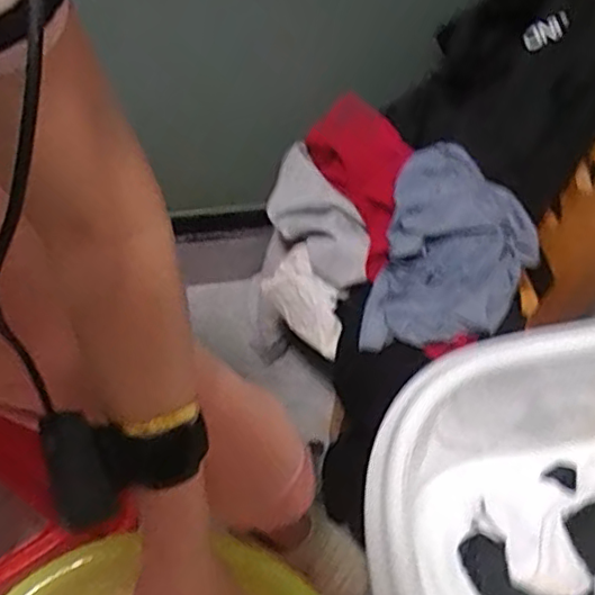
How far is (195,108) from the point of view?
3.366ft

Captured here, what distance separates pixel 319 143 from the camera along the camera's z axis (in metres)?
0.840

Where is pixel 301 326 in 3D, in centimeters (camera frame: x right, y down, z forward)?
(0.6, 3.5, 81.1)

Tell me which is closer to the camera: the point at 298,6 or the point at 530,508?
the point at 530,508

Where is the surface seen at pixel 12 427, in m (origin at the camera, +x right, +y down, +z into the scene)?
(-0.275, 0.126, 0.655)

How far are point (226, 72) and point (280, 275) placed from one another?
327 millimetres

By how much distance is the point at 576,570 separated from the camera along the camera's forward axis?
0.646 meters

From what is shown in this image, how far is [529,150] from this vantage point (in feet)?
2.474

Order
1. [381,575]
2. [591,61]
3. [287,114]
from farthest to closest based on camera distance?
[287,114]
[591,61]
[381,575]

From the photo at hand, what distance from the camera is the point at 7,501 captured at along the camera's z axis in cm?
93.3

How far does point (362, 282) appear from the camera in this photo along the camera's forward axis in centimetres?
76.0

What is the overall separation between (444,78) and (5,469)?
2.110 ft

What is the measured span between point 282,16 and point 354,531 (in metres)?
0.691

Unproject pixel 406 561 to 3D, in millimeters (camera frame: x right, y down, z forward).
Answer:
(79, 191, 474)

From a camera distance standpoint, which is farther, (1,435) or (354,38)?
(354,38)

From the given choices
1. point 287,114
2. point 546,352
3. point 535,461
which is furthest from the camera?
point 287,114

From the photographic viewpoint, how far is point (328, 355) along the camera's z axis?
767 millimetres

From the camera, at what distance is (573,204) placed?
727 mm

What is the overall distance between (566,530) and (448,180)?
0.388 m

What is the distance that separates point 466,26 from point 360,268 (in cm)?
29.9

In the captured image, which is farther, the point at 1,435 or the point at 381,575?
the point at 1,435

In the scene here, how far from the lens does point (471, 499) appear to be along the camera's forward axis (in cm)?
71.2

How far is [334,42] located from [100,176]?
24.24 inches
